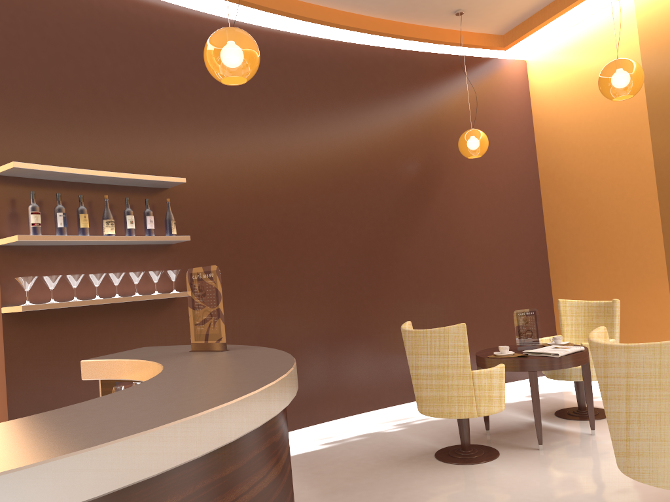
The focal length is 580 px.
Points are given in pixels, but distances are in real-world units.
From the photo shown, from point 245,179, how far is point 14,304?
214 centimetres

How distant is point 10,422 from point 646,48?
5887mm

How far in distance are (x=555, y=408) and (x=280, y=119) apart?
376cm

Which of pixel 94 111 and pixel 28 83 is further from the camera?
pixel 94 111

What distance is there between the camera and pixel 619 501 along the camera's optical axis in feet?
10.8

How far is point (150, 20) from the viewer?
15.2ft

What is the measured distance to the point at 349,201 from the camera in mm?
5732

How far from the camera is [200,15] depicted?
4.98 m

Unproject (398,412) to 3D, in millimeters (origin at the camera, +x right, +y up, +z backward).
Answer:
(643, -1642, -5906)

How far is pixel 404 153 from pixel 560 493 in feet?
12.1

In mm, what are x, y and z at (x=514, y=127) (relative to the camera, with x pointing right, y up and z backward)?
(2090, 1435, -6751)

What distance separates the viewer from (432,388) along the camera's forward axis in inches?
163

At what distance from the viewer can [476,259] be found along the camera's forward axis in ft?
21.0

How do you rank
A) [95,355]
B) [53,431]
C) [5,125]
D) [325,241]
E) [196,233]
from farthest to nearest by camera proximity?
[325,241]
[196,233]
[95,355]
[5,125]
[53,431]

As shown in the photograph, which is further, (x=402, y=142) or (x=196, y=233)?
(x=402, y=142)

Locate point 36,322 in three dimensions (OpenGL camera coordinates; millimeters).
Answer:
(-1926, -462, -3742)

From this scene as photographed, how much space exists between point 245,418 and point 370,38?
17.3ft

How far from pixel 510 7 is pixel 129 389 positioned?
556cm

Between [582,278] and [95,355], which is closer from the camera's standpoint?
[95,355]

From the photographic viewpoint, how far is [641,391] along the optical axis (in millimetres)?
2549

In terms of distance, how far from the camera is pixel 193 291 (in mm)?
2903

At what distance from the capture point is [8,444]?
123cm

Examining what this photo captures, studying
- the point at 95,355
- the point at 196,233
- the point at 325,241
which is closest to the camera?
the point at 95,355
